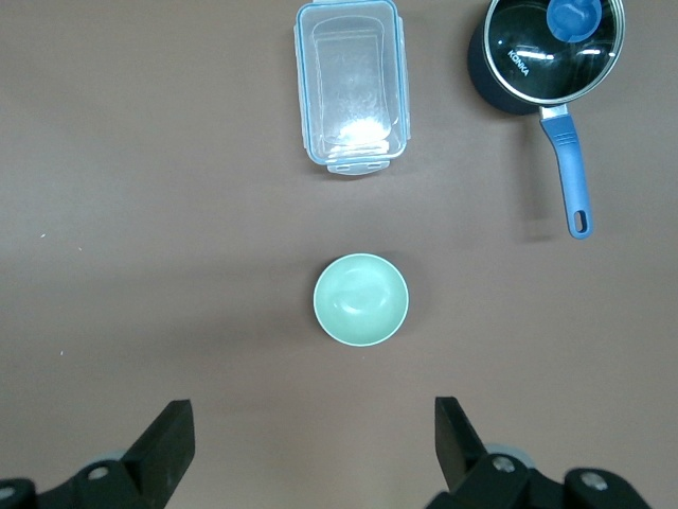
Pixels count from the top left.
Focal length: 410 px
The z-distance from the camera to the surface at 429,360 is 64.6 cm.
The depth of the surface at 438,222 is 61.8 cm.
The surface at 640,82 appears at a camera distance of 58.6 cm.
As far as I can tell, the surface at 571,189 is 52.3 cm from the camera.
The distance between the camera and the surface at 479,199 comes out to 61.2 cm.
